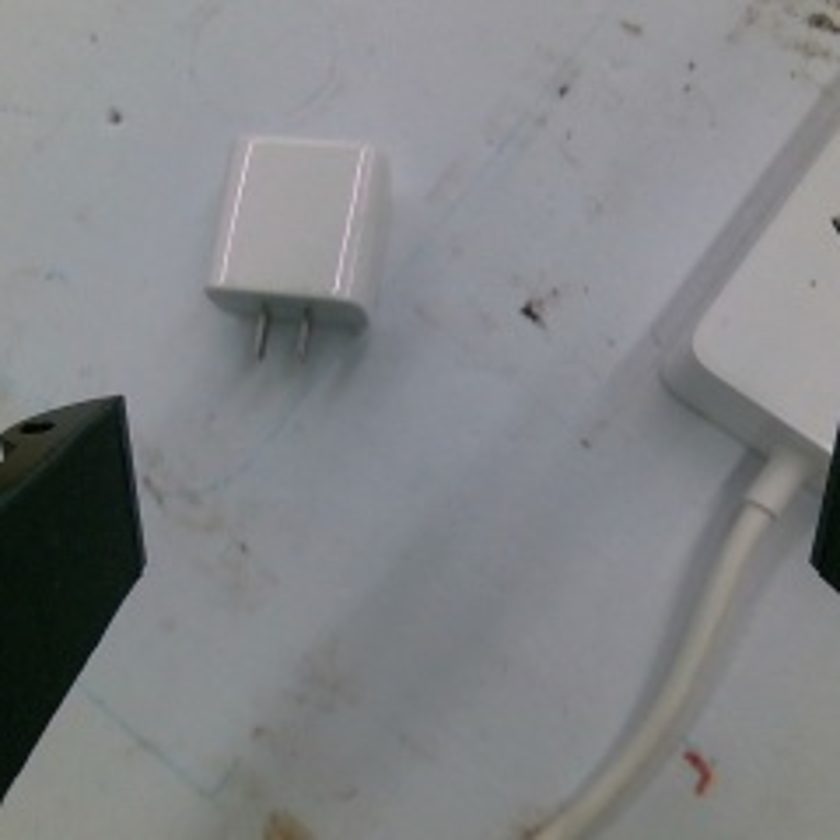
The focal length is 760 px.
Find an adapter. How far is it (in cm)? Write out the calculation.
Pixel: (299, 222)
Endpoints: (290, 316), (308, 141)
Size in the image = sqrt((308 - 290)^2 + (316 - 141)^2) = 176 px
Actual size: about 5.0 cm
Distance from the camera = focal length * actual size / size in the image = 760 * 5.0 / 176 = 21.6 cm
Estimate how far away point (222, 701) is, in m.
0.215
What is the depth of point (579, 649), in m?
0.211
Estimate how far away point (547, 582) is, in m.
0.215
